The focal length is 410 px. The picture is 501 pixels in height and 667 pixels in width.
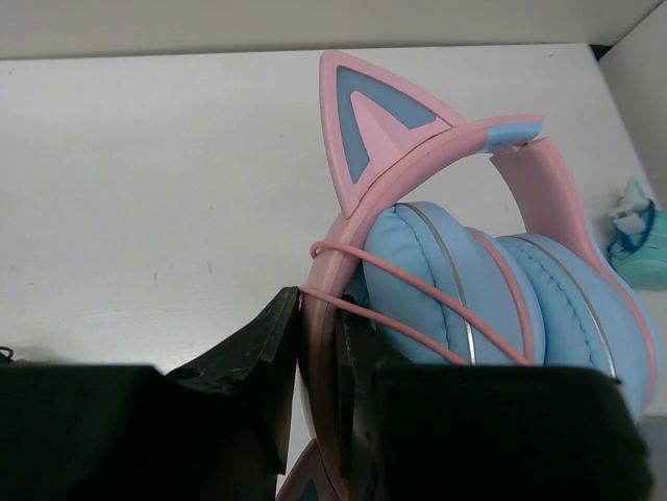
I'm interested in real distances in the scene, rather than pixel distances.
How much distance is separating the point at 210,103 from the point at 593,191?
0.614 metres

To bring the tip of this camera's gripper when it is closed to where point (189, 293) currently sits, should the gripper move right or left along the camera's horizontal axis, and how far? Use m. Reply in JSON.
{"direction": "left", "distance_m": 0.167}

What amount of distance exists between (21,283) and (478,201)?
23.66 inches

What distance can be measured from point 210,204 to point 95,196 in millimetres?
137

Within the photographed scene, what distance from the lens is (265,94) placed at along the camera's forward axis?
0.589 metres

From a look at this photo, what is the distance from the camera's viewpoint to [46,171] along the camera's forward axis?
1.629 feet

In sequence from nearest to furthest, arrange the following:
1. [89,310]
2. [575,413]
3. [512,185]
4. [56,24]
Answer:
1. [575,413]
2. [512,185]
3. [89,310]
4. [56,24]

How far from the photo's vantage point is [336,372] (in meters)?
0.122

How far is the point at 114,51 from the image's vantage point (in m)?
0.553

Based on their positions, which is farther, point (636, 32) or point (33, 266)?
point (636, 32)

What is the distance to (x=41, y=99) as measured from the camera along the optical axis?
0.520m

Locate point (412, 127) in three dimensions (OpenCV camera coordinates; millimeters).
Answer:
(26, -41, 133)

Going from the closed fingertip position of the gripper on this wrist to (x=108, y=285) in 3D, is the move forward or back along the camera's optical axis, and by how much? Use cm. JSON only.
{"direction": "forward", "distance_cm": 32.5}

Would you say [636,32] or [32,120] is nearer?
[32,120]

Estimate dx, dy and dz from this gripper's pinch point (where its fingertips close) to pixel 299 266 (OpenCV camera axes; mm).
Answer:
(-38, -1, 378)

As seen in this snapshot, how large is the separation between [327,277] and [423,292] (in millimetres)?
29

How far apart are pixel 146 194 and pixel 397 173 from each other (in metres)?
0.465

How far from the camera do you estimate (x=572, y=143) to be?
0.683 meters

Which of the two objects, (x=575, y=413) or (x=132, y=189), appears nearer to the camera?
(x=575, y=413)

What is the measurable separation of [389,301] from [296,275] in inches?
16.36

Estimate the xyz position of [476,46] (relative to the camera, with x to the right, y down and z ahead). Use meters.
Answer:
(0.247, -0.358, 0.701)

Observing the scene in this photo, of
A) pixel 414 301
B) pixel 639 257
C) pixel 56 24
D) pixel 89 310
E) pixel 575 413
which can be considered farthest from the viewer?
pixel 639 257

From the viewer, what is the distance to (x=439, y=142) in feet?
0.431

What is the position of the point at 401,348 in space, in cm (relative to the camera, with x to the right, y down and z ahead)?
(1.8, 2.5, 11.0)

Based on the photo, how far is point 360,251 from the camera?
0.394ft

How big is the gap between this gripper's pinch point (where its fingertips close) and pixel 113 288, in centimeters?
41.2

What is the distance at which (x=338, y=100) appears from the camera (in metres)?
0.128
